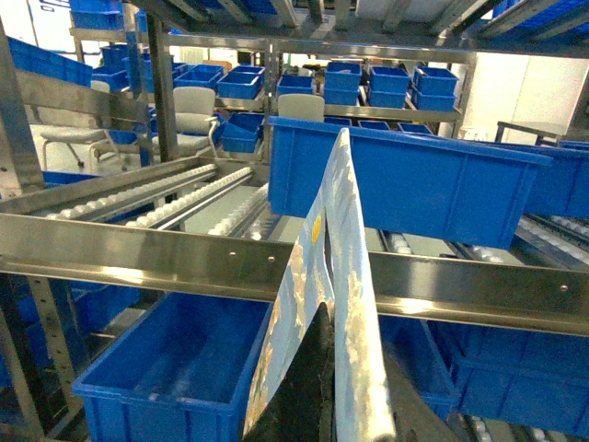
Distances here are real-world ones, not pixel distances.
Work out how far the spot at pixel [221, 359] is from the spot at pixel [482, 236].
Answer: 84.1 cm
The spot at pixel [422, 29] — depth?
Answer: 114.1 cm
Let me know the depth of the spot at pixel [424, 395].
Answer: 83.3 cm
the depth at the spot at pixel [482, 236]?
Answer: 65.8 cm
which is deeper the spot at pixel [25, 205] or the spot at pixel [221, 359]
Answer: The spot at pixel [221, 359]
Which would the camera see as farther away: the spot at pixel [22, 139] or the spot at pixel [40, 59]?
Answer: The spot at pixel [40, 59]
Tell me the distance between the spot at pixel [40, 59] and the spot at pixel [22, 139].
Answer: 49.9 cm
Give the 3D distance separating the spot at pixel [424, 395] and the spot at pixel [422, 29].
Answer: 105.0 cm
